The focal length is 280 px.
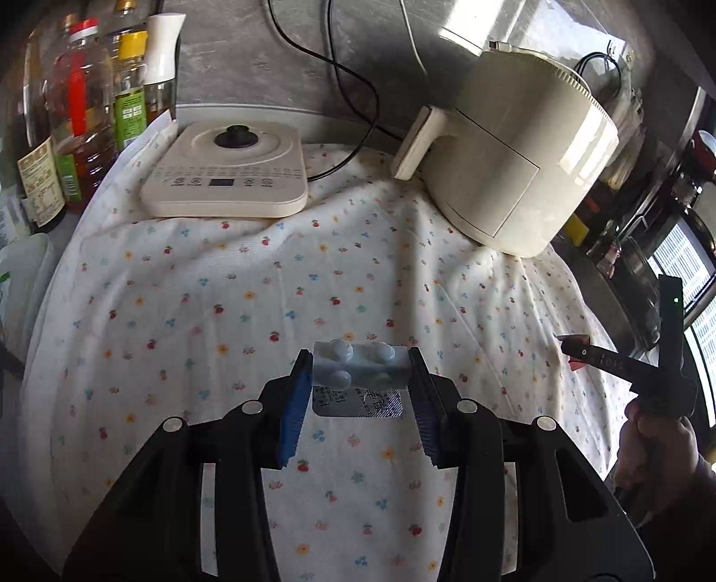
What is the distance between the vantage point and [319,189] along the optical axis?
0.990 ft

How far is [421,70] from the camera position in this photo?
33.6cm

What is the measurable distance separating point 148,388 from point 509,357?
29.4 centimetres

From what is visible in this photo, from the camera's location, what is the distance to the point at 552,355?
0.821 ft

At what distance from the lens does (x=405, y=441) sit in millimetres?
154

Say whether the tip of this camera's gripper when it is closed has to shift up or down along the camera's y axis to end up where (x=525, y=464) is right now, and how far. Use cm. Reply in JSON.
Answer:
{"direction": "down", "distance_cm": 1.7}

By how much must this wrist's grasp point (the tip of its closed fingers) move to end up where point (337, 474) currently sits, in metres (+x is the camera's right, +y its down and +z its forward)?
(-0.012, 0.075, 0.002)

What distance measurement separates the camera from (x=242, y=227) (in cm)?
22.4

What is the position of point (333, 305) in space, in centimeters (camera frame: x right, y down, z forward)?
(-1.9, 1.4, 21.0)

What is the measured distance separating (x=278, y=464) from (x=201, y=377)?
0.360ft

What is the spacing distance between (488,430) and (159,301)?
0.683 ft

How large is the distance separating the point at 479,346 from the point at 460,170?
21.2 centimetres

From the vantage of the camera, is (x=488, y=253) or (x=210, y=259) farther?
(x=488, y=253)

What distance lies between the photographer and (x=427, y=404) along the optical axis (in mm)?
85

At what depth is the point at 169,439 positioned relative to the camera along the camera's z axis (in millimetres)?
58

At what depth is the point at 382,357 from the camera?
0.371 ft

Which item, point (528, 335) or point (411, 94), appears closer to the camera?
point (528, 335)

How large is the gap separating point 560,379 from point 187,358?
34.7 centimetres

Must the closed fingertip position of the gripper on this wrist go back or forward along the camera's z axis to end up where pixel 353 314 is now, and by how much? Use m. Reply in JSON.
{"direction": "forward", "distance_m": 0.080}

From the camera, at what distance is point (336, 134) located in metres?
0.395

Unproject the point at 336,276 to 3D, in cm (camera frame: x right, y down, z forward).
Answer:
(-1.8, -0.8, 22.9)

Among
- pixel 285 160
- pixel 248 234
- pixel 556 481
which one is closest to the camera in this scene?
pixel 556 481

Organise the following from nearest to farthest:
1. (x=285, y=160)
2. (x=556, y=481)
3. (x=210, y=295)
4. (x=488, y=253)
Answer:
(x=556, y=481) → (x=210, y=295) → (x=285, y=160) → (x=488, y=253)

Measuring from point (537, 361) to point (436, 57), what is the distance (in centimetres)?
46.1

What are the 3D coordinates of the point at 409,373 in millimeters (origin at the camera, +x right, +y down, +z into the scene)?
(22, 37, 113)

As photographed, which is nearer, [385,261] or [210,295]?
[210,295]

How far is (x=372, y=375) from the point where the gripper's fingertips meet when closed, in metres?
0.019
